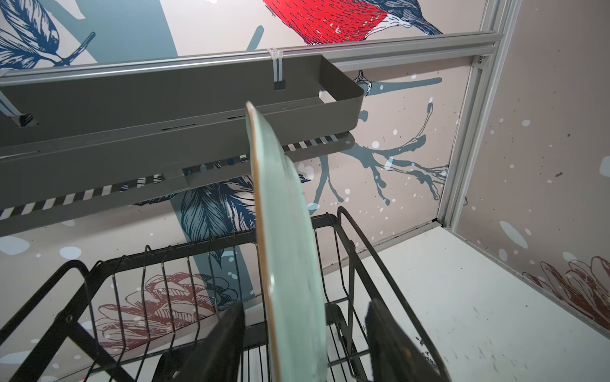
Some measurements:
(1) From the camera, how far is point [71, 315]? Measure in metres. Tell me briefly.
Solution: Approximately 0.192 m.
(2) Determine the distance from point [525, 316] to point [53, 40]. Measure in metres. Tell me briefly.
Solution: 0.788 m or so.
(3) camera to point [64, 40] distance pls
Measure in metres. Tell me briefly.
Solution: 0.247 m.
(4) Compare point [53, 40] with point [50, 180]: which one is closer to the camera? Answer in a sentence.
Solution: Point [50, 180] is in front.
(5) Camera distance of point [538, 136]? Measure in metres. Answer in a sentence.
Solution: The depth is 0.411 m.
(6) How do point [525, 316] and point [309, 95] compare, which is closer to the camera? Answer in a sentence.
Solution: The nearer one is point [309, 95].
